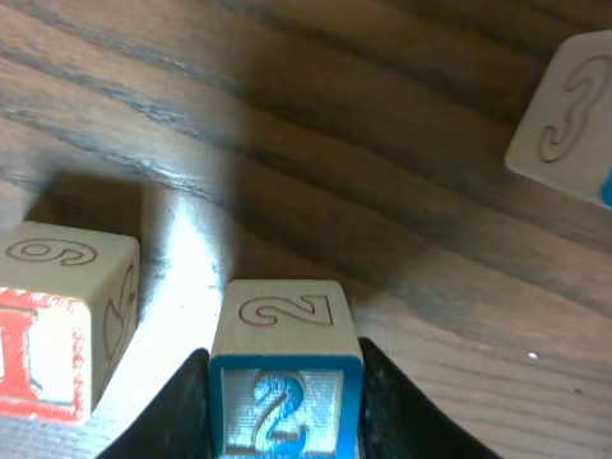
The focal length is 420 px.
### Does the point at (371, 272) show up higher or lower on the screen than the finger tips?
higher

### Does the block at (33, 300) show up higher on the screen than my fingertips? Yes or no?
yes

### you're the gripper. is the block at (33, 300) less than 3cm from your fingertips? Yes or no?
no

